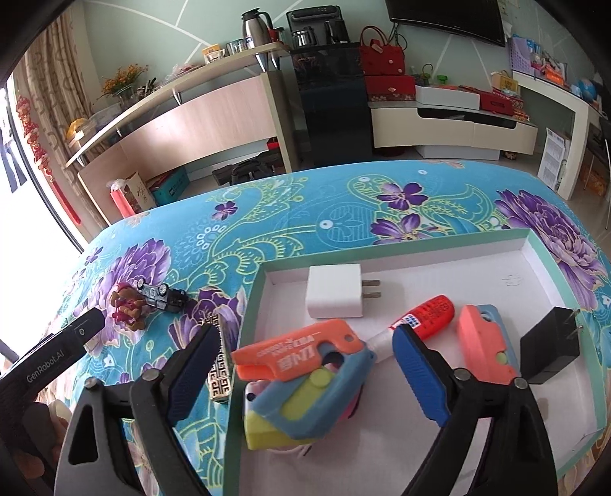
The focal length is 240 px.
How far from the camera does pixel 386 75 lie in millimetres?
939

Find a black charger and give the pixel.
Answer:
(552, 351)

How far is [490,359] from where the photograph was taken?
0.10m

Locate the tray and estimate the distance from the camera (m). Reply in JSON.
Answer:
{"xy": [401, 246], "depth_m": 0.189}

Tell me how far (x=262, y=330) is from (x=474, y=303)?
0.18 metres

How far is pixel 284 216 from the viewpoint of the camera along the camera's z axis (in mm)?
286

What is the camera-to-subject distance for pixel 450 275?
7.24 inches

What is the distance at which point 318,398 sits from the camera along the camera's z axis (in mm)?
100

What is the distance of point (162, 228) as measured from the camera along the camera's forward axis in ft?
1.14

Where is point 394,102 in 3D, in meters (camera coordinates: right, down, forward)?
(0.504, -0.897, 1.011)

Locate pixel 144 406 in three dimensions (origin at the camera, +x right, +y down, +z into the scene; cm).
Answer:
(-4.8, 4.3, 4.8)

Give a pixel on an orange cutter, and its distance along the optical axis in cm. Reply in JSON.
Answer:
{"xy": [298, 355], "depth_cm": 11.5}

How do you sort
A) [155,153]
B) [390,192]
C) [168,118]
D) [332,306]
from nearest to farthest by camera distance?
[332,306], [390,192], [168,118], [155,153]

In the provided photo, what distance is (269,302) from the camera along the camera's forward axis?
0.21 meters

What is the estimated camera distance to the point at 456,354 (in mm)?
137

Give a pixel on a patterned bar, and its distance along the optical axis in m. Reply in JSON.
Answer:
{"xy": [221, 366], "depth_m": 0.163}

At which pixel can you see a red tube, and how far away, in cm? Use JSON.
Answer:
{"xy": [431, 316], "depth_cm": 14.5}

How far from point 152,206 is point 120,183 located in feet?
0.96

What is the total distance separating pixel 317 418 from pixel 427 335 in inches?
3.81

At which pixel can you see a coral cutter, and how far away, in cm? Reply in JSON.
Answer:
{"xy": [483, 351], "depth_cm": 11.0}

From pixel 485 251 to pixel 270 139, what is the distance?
4.751 ft

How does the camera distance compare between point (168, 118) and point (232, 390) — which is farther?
point (168, 118)

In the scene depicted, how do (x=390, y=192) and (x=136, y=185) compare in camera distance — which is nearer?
(x=390, y=192)
